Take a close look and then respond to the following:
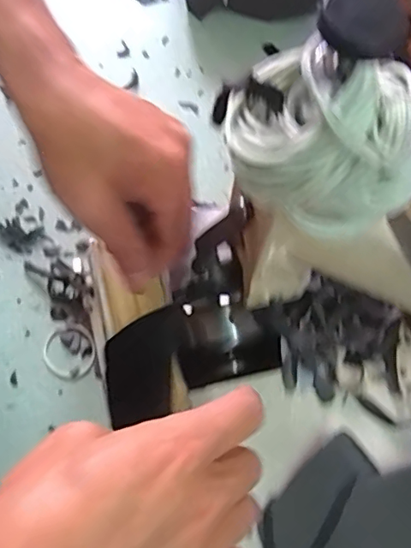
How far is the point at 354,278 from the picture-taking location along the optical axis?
0.245 m

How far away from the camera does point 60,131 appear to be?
26.8 centimetres

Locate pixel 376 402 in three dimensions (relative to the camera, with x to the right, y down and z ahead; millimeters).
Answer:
(106, 80, 316)

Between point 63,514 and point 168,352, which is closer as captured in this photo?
point 63,514

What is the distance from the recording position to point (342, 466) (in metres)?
0.294

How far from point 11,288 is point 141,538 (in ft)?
1.143

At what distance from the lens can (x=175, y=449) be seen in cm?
20.0

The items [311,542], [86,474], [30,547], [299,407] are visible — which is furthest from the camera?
[299,407]

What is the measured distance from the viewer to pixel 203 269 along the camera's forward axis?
29.3 cm

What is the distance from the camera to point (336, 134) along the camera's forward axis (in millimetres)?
158

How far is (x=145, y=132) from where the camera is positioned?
0.909ft

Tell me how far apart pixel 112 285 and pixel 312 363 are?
0.460ft

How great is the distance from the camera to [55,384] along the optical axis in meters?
0.454

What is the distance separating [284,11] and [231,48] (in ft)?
0.220

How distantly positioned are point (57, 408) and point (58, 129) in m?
0.263

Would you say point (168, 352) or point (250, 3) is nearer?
point (168, 352)

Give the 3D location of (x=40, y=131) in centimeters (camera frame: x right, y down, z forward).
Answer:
(-8.2, -7.1, 27.2)

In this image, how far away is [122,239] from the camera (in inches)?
11.55

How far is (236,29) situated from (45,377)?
42.3 cm

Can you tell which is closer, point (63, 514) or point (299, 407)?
point (63, 514)

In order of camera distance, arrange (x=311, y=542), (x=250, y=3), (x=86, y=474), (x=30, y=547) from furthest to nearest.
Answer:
(x=250, y=3), (x=311, y=542), (x=86, y=474), (x=30, y=547)

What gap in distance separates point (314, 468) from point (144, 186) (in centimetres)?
18.6

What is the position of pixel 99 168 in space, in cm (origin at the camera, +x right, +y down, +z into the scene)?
(-5.3, -5.2, 27.1)
